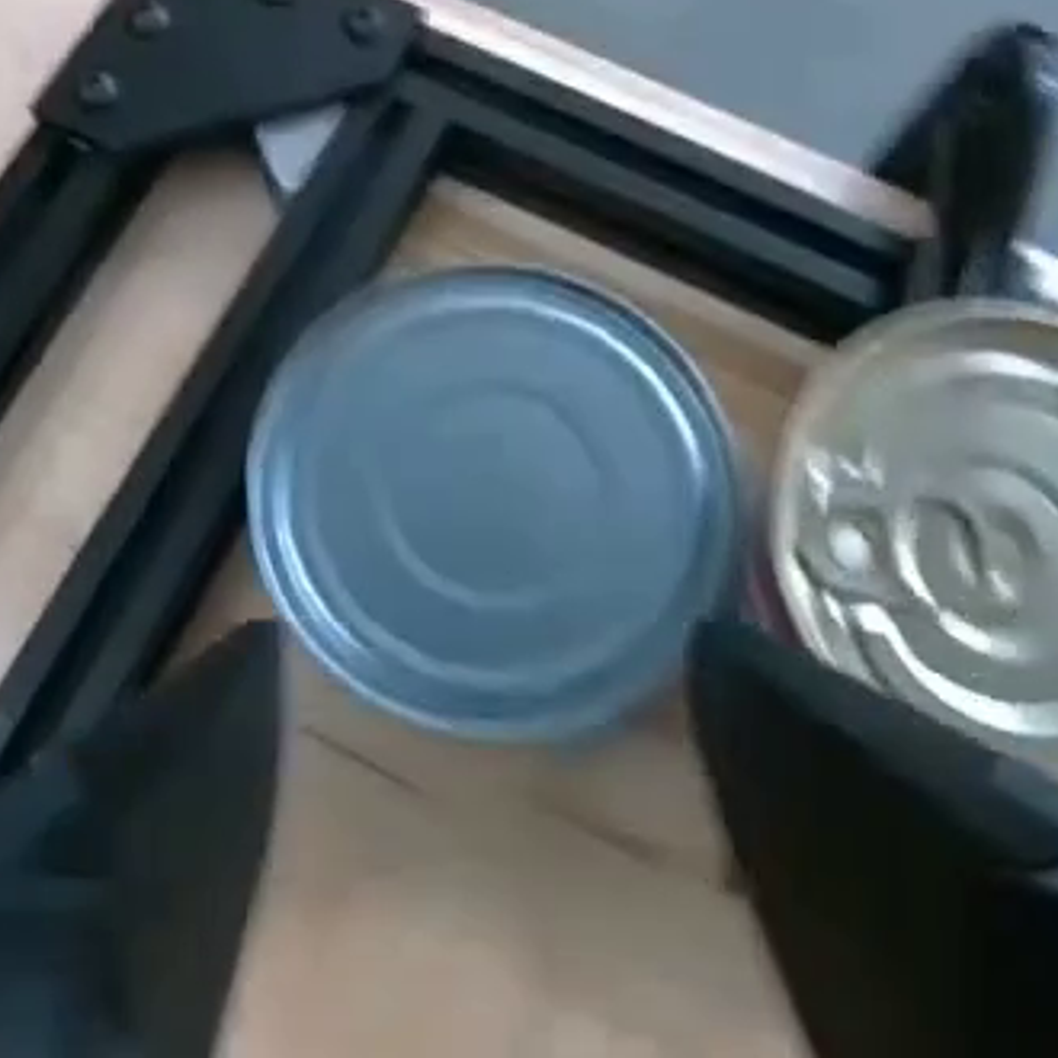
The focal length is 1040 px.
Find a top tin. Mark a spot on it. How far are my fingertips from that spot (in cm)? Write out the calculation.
Where the fingertips would meet: pixel (503, 673), depth ≈ 11.0 cm
Top tin: pixel (498, 476), depth ≈ 18.4 cm
Forward = object depth − fingertip depth = 18.4 − 11.0 = 7.4 cm
Right of the fingertips ≈ 0.6 cm
Down from the fingertips ≈ -2.2 cm
Total distance = √(forward² + right² + down²) = √(7.4² + 0.6² + (-2.2)²) = 7.7 cm
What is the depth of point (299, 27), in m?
0.217
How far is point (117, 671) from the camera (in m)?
0.185
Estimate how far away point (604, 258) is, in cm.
22.6
